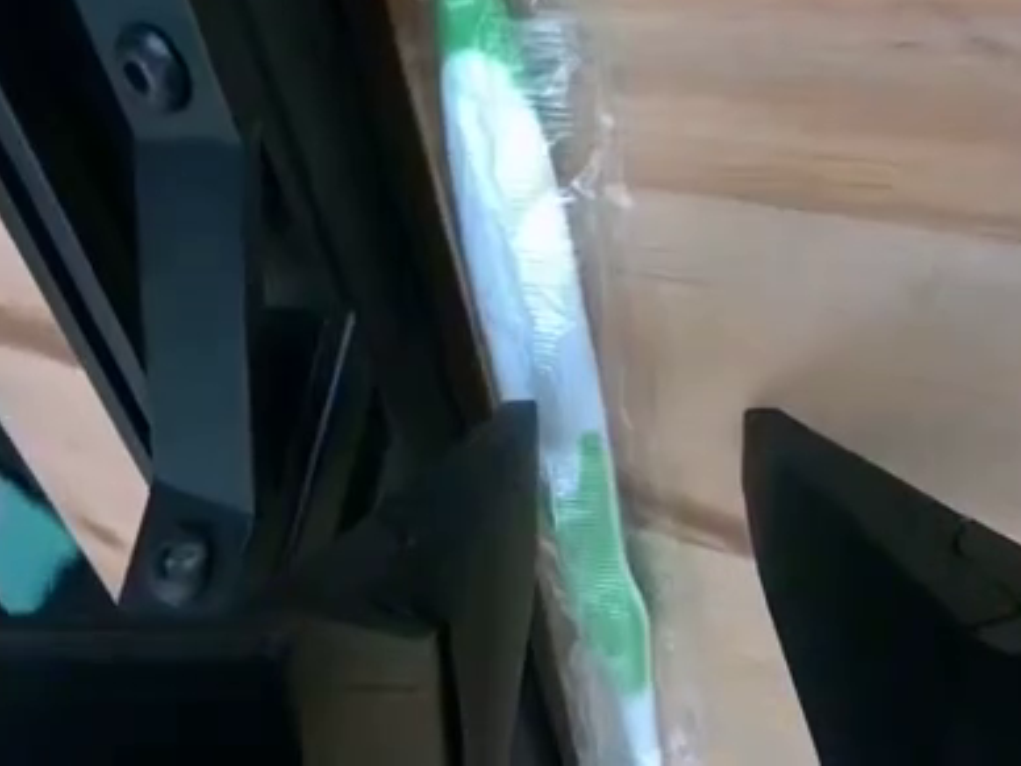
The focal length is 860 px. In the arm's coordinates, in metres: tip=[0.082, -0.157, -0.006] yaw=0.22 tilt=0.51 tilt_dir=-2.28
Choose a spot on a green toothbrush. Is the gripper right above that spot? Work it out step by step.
Green toothbrush: pixel (511, 214)
Where the gripper would land: (669, 393)
Error right in the image ≈ -0.022 m
Error up in the image ≈ 0.025 m
Image right, in the arm's axes = (cos(yaw), sin(yaw)) = (cos(0.22), sin(0.22)) = (0.976, 0.218)
Image up, in the arm's axes = (-sin(yaw), cos(yaw)) = (-0.218, 0.976)
Move = error right × image right + error up × image up = -0.022 × (0.976, 0.218) + 0.025 × (-0.218, 0.976) = (-0.027, 0.020) m
New position = tip + move = (0.082, -0.157) + (-0.027, 0.020) = (0.055, -0.137) m
Length of the move = √((-0.027)² + 0.020²) = 0.034 m
Lined up (within 0.02 m)? 0.034 ≥ 0.02, so no
